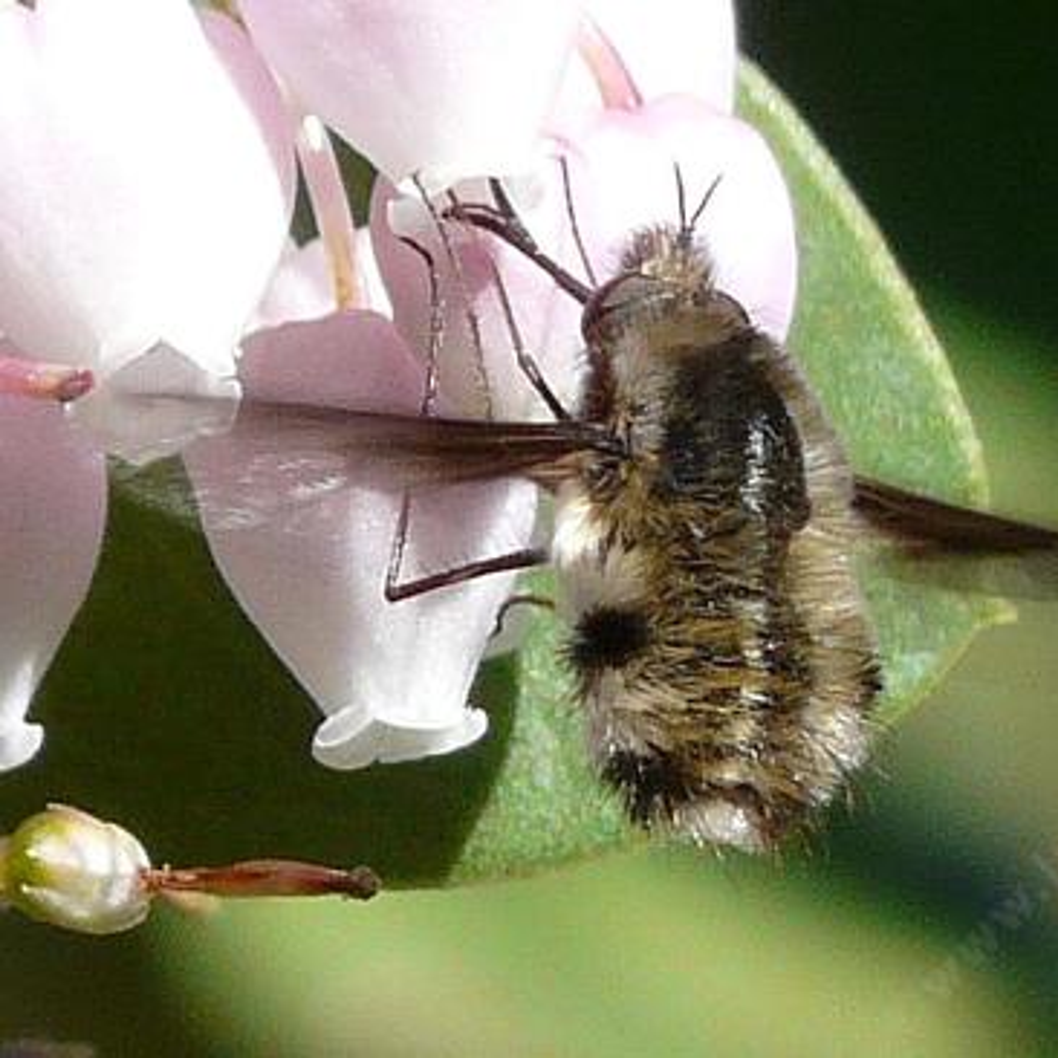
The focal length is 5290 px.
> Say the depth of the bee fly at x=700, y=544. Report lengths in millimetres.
~99 millimetres
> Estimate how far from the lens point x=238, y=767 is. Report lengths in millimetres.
~115 millimetres
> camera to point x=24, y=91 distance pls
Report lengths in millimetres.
~96 millimetres
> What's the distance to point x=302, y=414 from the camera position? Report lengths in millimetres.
~93 millimetres
